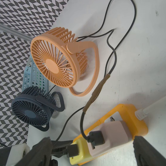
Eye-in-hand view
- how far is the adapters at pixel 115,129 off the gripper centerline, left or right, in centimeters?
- right 3.9 cm
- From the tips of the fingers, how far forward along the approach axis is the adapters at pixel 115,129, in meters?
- ~0.023 m
